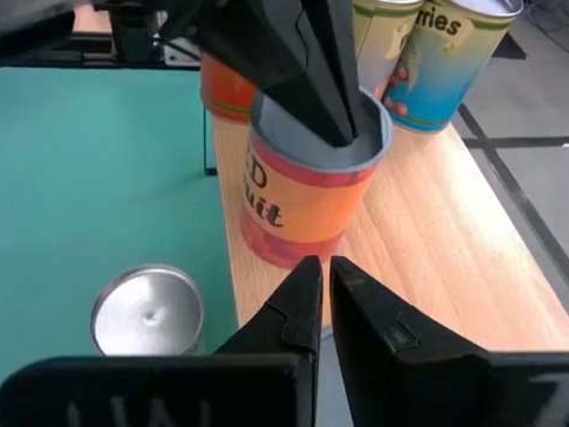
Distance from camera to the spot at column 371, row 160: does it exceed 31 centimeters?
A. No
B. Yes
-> A. No
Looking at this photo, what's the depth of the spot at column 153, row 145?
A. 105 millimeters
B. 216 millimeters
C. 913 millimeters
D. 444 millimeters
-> D. 444 millimeters
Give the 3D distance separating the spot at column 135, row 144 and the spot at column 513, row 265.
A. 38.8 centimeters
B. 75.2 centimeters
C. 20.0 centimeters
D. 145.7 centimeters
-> A. 38.8 centimeters
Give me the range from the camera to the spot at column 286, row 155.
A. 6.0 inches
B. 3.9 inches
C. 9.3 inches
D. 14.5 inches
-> A. 6.0 inches
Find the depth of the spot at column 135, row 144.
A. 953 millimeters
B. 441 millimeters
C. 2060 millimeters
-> B. 441 millimeters
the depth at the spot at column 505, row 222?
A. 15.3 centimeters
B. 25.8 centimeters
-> B. 25.8 centimeters
